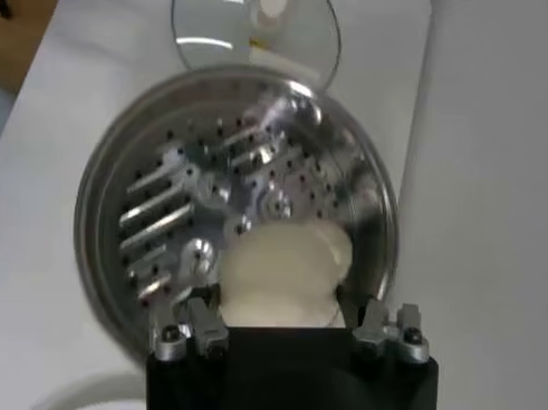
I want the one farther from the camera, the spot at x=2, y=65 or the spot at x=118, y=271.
the spot at x=2, y=65
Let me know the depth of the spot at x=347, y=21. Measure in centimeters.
66.0 centimetres
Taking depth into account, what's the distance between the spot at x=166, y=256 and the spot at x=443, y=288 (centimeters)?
36.6 centimetres
